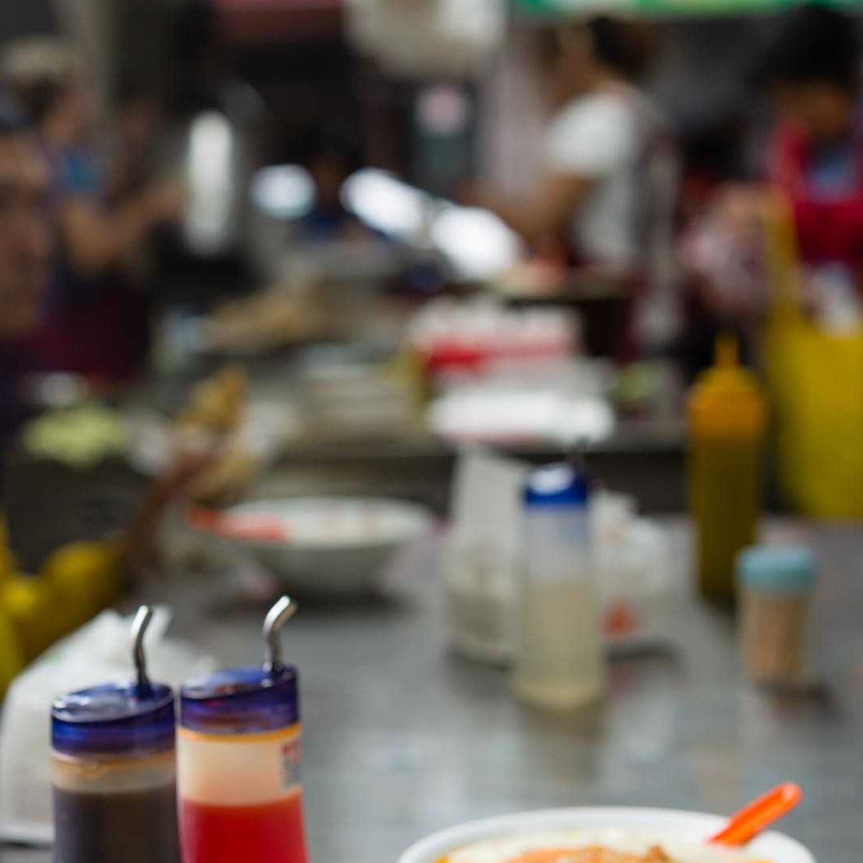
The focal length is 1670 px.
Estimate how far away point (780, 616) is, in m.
2.205
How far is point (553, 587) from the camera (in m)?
2.107
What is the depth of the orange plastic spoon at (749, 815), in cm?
134.5
